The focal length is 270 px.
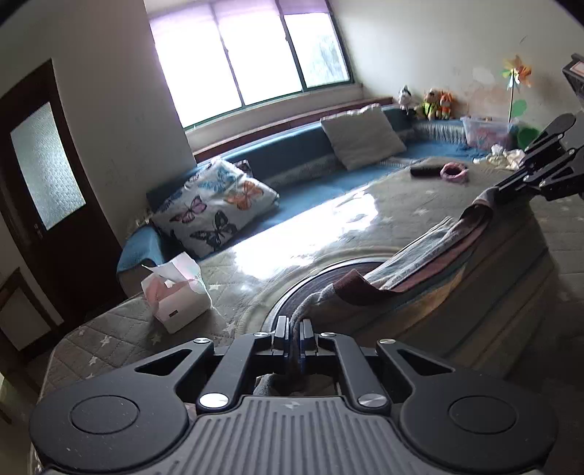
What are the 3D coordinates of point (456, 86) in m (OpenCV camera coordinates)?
(1.386, -1.454, 1.669)

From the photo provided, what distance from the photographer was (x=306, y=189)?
5.884ft

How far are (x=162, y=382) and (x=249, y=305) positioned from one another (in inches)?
13.09

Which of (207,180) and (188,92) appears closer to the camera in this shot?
(207,180)

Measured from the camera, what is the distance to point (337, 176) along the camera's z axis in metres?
1.882

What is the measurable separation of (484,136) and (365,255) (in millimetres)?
1886

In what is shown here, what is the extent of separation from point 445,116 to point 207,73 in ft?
7.438

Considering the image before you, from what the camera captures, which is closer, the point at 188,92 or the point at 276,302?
the point at 276,302

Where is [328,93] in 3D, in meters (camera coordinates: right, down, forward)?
(0.378, -1.787, 2.575)

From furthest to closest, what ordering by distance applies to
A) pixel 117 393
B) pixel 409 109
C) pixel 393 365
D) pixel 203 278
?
pixel 409 109, pixel 203 278, pixel 393 365, pixel 117 393

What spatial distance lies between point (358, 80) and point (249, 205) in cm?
239.3

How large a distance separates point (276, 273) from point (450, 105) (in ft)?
7.764

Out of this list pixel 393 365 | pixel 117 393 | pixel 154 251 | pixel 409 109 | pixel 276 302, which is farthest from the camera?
pixel 409 109

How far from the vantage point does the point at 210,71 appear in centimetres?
213.1

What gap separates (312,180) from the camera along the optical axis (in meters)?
1.937

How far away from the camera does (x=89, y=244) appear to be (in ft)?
5.548

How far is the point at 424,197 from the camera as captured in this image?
0.530 m

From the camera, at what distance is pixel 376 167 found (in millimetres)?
1851

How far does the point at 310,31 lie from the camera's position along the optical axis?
7.568ft

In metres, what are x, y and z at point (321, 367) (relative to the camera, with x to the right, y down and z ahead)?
(0.010, 0.042, 0.098)

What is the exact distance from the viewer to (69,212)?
1.657 meters

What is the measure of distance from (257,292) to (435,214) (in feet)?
1.159

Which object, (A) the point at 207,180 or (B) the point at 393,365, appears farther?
(A) the point at 207,180
